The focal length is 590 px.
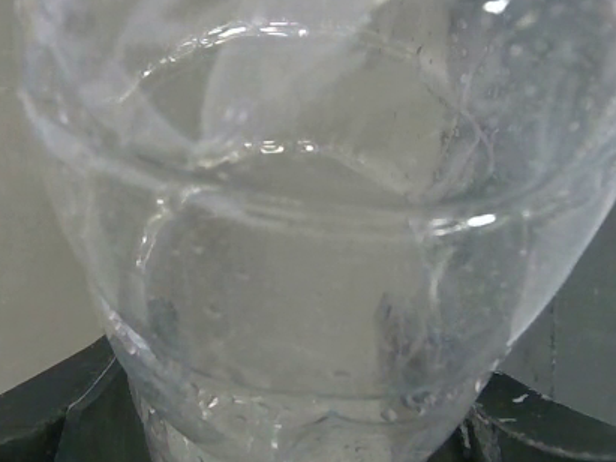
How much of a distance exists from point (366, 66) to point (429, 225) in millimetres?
102

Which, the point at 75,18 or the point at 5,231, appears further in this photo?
the point at 75,18

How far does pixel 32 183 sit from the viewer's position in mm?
318

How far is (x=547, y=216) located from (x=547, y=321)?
0.064 metres

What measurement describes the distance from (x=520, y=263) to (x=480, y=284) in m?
0.033

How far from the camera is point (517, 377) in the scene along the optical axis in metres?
0.308

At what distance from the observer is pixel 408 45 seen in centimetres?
35.6

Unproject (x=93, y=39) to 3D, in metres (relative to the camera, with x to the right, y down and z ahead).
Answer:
(-0.125, -0.112, 0.336)

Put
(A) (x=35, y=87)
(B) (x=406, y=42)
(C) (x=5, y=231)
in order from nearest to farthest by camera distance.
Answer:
(C) (x=5, y=231) < (A) (x=35, y=87) < (B) (x=406, y=42)

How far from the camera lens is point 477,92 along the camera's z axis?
14.09 inches

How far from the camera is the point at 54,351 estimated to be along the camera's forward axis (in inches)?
11.46

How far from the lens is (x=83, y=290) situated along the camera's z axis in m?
0.302

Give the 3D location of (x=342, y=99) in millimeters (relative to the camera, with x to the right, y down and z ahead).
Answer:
(19, -74, 335)

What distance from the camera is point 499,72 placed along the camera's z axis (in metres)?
0.365

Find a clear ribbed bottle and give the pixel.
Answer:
(296, 255)

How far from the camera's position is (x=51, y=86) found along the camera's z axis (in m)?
0.334

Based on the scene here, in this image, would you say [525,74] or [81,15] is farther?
[525,74]

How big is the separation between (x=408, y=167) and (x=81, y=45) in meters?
0.203
